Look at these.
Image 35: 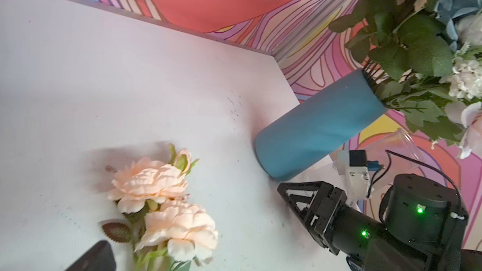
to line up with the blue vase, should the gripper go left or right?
right
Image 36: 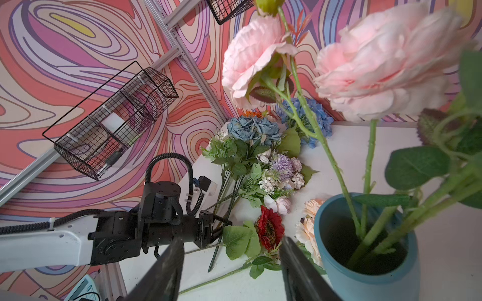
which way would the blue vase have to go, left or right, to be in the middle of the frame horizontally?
left
